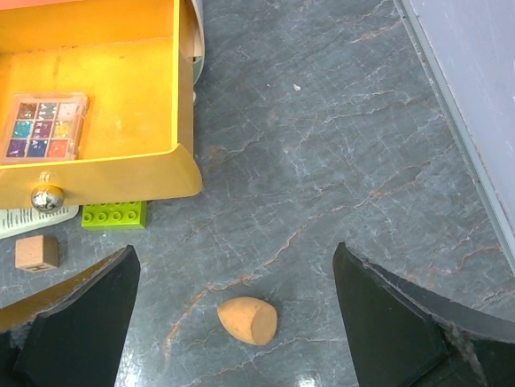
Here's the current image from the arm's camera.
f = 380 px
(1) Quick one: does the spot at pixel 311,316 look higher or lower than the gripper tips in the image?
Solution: lower
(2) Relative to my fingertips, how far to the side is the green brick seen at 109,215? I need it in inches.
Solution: left: 5.3 in
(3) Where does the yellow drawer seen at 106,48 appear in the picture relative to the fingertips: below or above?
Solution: above
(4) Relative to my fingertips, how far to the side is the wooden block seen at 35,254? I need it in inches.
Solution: left: 8.0 in
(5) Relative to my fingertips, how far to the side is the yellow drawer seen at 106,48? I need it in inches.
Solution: left: 5.0 in
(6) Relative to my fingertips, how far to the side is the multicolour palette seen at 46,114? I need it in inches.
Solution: left: 6.9 in
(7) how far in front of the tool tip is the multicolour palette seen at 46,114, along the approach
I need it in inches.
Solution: 8.1 in
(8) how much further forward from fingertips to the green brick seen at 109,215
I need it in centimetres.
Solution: 16.8 cm
